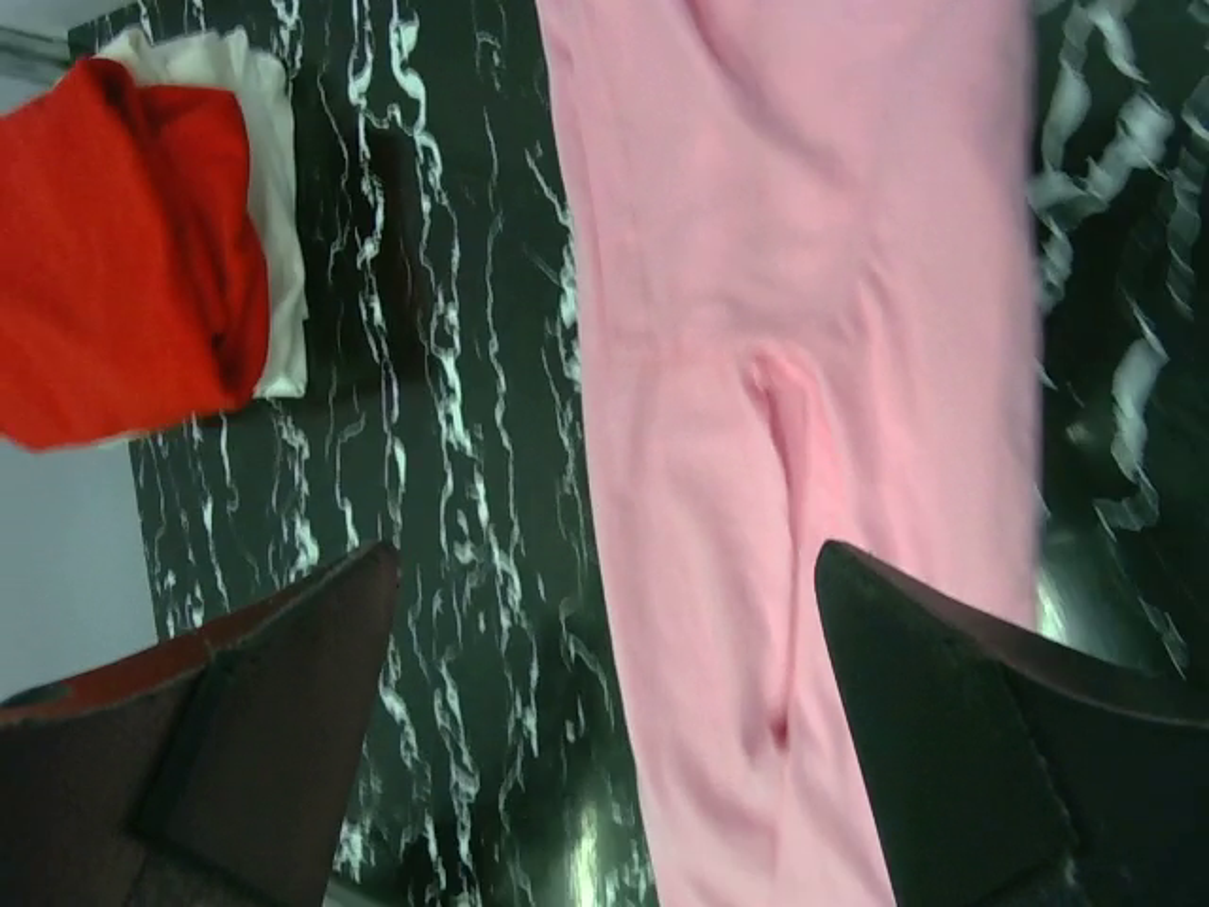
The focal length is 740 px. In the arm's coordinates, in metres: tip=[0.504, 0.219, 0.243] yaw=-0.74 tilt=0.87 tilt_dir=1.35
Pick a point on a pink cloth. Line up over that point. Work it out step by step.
Pink cloth: at (796, 174)
Where the gripper would land: (859, 439)
Gap right in the picture ≈ -0.032 m
Gap up in the picture ≈ 0.122 m
Picture right, in the arm's axes = (cos(yaw), sin(yaw)) = (cos(-0.74), sin(-0.74)) = (0.738, -0.674)
Picture up, in the arm's axes = (-sin(yaw), cos(yaw)) = (0.674, 0.738)
Move = gap right × picture right + gap up × picture up = -0.032 × (0.738, -0.674) + 0.122 × (0.674, 0.738) = (0.059, 0.112) m
Goal = tip + move = (0.504, 0.219) + (0.059, 0.112) = (0.563, 0.331) m
Length of the move = √(0.059² + 0.112²) = 0.127 m
Lined up before the move (within 0.02 m)? 0.127 ≥ 0.02, so no
